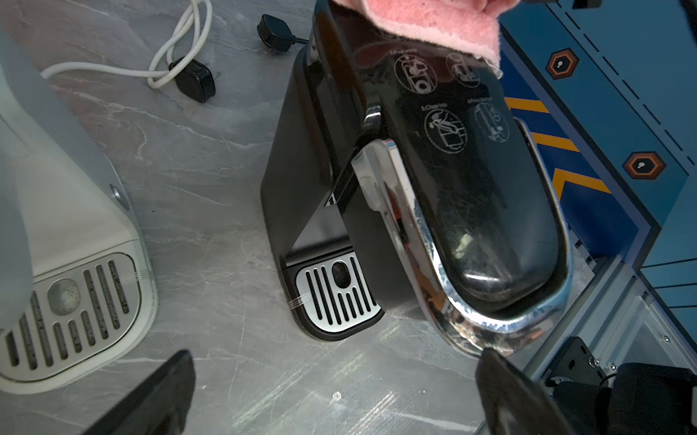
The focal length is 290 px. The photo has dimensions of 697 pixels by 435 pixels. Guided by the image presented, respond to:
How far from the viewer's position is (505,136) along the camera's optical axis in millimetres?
144

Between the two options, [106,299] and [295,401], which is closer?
[106,299]

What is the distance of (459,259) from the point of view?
0.393ft

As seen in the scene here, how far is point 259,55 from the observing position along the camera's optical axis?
405 millimetres

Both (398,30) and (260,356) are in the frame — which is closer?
(398,30)

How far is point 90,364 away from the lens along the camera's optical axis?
22.4 cm

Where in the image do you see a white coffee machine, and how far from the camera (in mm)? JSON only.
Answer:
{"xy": [39, 216], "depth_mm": 180}

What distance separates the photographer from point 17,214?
11.8cm

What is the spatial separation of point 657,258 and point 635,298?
0.07m

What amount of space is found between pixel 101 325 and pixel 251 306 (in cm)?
12.2

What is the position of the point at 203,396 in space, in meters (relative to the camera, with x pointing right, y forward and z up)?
(-0.131, 0.263, -0.151)

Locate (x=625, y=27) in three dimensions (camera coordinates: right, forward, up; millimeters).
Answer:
(403, 421, 260)

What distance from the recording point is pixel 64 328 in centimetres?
22.3

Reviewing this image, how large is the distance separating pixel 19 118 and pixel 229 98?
0.859 ft

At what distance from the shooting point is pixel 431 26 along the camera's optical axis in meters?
0.14

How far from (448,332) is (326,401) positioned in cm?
22.9

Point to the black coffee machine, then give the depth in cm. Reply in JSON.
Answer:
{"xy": [470, 198], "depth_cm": 12.6}

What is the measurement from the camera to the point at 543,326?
0.435 ft

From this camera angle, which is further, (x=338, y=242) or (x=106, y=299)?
(x=338, y=242)
